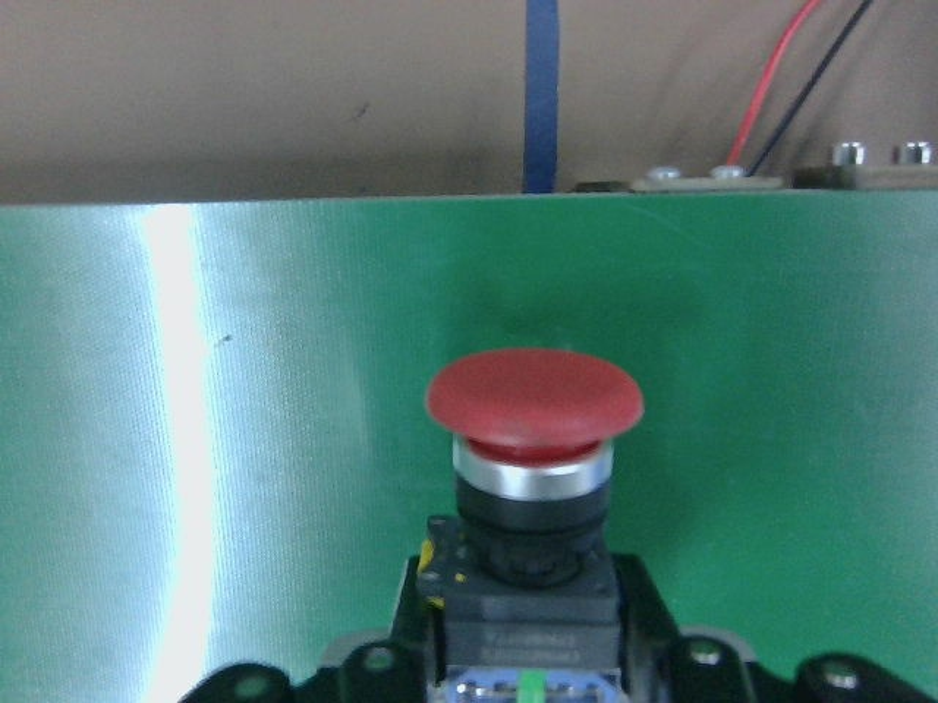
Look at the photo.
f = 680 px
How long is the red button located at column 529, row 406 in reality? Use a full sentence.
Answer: The longest side of the red button located at column 529, row 406 is approximately 4.2 cm.
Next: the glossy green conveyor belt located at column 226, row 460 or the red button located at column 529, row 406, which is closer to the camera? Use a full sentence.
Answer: In the comparison between the glossy green conveyor belt located at column 226, row 460 and the red button located at column 529, row 406, the closer to the camera is the red button.
